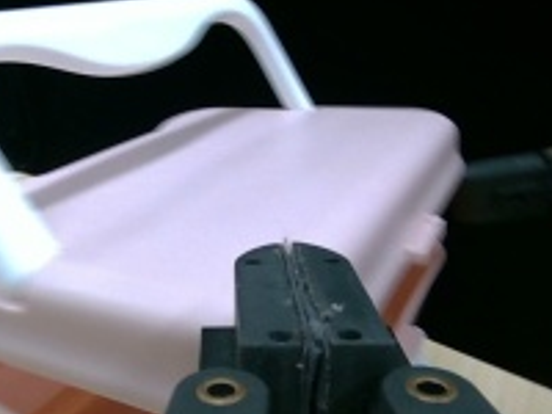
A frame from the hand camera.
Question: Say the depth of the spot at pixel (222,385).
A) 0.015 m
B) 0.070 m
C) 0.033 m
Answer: B

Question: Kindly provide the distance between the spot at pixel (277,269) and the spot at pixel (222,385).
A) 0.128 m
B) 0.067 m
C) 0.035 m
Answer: C

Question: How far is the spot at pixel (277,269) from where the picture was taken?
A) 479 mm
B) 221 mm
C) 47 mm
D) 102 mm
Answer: D

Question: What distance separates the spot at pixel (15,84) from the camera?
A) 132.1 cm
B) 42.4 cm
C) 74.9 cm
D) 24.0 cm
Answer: A

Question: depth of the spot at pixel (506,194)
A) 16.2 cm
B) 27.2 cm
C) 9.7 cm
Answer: B

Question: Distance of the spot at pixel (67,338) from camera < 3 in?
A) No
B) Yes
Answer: A

